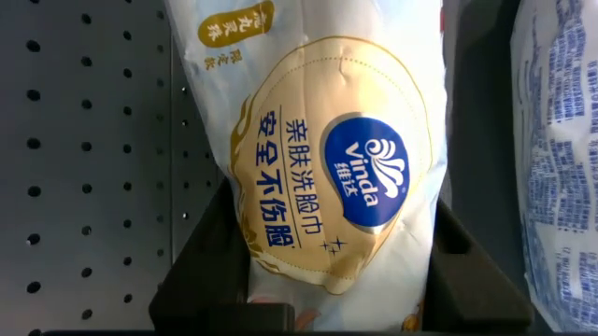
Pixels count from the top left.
Given point (300, 100) and point (506, 176), return the one farther from the camera.
point (506, 176)
What's the spatial distance between point (506, 176) and point (374, 208)? Report lengths in centimetres. Roughly is fine.
16 centimetres
Distance of point (141, 62) from the lens? Report lengths in centimetres. Roughly is fine.
22 centimetres
